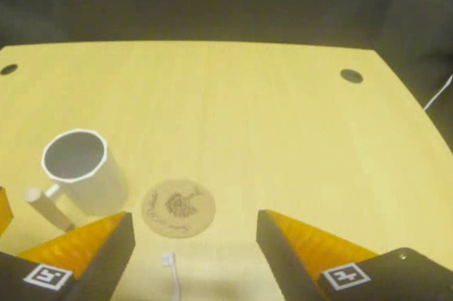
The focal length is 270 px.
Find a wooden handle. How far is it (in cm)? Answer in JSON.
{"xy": [37, 198], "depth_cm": 19.0}
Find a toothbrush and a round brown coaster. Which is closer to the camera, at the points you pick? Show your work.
Toothbrush: at (166, 256), depth ≈ 24.3 cm
Round brown coaster: at (177, 202), depth ≈ 29.3 cm
Compare the depths: 24.3 < 29.3
Answer: toothbrush
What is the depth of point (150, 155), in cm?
35.7
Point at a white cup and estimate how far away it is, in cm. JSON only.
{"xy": [77, 160], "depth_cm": 27.8}
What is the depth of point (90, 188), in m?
0.23
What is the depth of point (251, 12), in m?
0.67
